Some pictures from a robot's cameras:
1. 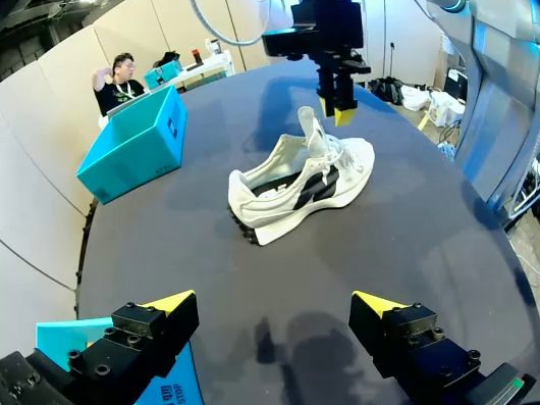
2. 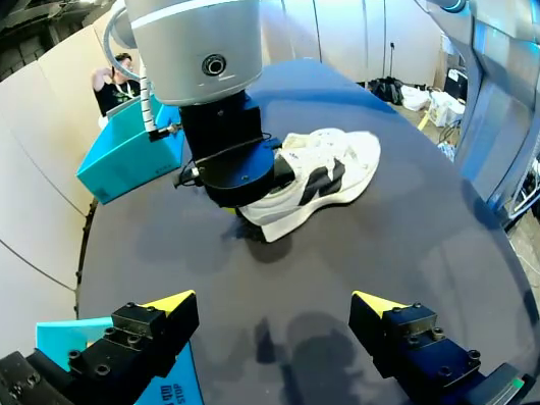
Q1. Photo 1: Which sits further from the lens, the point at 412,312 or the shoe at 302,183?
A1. The shoe at 302,183.

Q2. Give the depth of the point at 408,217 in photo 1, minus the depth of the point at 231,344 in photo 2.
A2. 2.6 inches.

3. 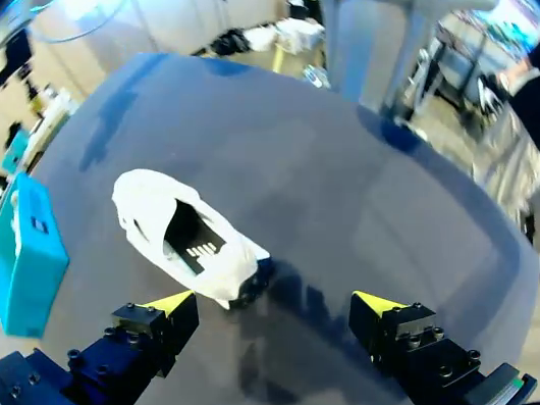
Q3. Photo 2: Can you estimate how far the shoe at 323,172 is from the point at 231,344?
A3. 11.4 inches.

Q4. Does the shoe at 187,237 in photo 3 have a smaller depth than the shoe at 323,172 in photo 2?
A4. Yes.

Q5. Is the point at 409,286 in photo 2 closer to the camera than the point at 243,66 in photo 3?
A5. Yes.

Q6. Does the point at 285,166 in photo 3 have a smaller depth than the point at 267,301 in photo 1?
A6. No.

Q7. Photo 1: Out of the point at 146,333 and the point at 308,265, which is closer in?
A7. The point at 146,333.

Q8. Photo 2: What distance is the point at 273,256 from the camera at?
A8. 13.1 inches.

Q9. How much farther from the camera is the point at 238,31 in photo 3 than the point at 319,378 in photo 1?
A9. 62.2 inches.

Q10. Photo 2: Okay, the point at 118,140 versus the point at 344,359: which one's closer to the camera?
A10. The point at 344,359.

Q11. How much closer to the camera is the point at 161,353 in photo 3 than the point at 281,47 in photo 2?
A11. 68.4 inches.

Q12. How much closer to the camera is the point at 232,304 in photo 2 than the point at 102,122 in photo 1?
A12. 46.1 inches.

